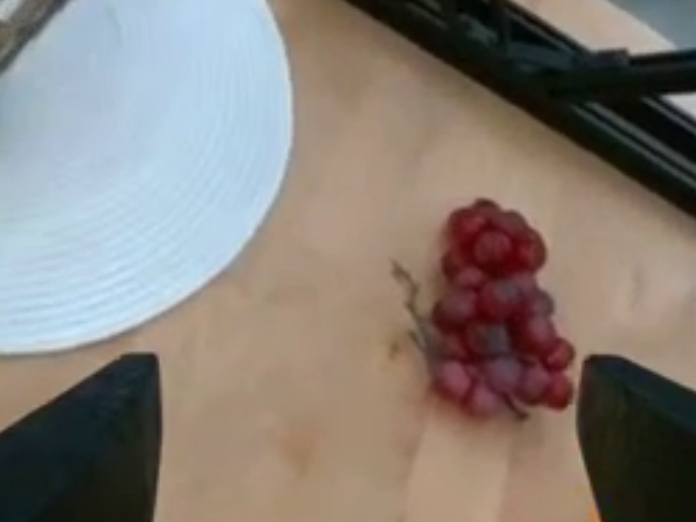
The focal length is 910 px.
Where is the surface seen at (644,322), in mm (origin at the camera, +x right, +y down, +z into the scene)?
(174, 36, 549)

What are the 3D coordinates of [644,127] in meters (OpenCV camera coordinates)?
(0.200, -0.092, 0.629)

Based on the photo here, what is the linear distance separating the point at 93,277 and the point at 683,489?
1.107ft

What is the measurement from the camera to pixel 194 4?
19.81 inches

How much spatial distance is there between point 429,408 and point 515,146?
0.686 feet

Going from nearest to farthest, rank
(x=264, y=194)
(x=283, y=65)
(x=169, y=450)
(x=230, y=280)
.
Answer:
(x=169, y=450) < (x=230, y=280) < (x=264, y=194) < (x=283, y=65)

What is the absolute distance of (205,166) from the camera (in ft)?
1.477

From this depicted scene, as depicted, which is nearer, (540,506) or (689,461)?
(689,461)

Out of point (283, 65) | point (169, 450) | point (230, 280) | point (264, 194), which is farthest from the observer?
point (283, 65)

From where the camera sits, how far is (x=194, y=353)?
0.397 m

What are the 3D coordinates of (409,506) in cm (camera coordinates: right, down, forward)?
(2.6, 11.0, 40.9)

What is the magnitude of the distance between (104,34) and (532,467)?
1.011 ft

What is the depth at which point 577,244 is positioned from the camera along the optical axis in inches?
21.93

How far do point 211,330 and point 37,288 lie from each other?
79mm

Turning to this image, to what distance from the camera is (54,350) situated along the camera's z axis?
36.6 centimetres

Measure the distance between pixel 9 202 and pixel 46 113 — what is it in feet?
0.180

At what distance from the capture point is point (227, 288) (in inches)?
16.63

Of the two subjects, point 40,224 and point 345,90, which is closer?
point 40,224

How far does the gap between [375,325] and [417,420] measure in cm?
5.1

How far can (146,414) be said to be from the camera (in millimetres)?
95

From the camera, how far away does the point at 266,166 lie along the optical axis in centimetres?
46.9

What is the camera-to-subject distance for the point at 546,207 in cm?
56.0
